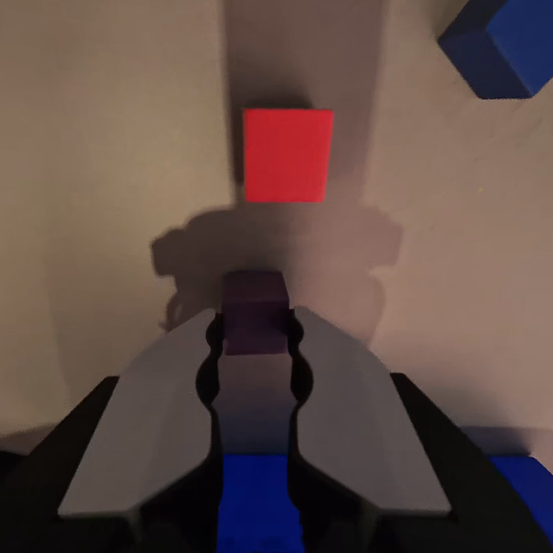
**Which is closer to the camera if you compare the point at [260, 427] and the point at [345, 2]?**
The point at [345, 2]

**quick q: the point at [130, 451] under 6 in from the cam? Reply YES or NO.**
YES

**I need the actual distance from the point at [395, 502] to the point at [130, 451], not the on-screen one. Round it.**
2 in

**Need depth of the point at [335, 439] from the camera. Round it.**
3 in

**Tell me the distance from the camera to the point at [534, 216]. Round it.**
6 in

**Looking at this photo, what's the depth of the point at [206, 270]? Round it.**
6 in

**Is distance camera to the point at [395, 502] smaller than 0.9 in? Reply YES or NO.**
NO

